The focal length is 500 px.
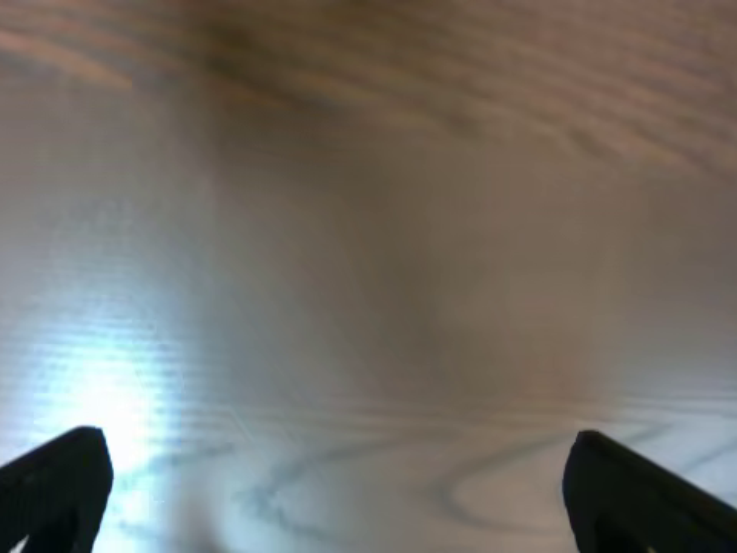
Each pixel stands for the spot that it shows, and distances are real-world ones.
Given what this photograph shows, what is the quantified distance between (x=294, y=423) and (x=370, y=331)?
6.8cm

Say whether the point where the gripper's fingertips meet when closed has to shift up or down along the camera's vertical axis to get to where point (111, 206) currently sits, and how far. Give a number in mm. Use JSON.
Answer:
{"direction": "up", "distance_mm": 67}

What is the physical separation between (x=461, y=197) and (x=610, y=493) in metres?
0.219

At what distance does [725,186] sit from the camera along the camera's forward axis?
1.136 ft

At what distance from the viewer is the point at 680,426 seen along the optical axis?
1.233 feet

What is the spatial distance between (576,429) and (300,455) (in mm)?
189

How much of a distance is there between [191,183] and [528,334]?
0.219 metres

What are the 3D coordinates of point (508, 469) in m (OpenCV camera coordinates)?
(0.092, 0.127, 0.334)

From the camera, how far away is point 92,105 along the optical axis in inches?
8.62

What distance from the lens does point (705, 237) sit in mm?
349

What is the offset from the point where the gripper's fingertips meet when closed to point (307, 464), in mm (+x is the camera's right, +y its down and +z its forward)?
(-28, 75, 193)

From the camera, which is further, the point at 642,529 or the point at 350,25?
the point at 350,25

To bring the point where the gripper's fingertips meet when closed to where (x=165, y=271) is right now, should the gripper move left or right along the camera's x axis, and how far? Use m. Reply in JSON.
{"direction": "left", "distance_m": 0.094}

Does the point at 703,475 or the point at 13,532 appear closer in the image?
the point at 13,532

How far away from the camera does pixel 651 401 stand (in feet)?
1.188

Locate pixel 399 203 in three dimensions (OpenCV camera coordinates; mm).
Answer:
(17, -40, 275)

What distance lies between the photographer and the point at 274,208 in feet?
0.834

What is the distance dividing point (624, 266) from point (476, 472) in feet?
0.535

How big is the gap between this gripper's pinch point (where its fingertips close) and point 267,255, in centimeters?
17.5

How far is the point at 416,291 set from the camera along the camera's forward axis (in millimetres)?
289

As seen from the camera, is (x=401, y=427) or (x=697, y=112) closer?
(x=401, y=427)

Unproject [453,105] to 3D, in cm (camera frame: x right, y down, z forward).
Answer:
(4.6, -9.3, 27.5)

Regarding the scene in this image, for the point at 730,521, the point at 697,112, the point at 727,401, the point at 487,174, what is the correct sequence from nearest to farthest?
the point at 730,521
the point at 487,174
the point at 697,112
the point at 727,401

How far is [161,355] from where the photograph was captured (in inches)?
9.81

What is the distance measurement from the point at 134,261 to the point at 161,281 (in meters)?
0.016

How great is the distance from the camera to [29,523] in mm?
69

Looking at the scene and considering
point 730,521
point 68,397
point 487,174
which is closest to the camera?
point 730,521
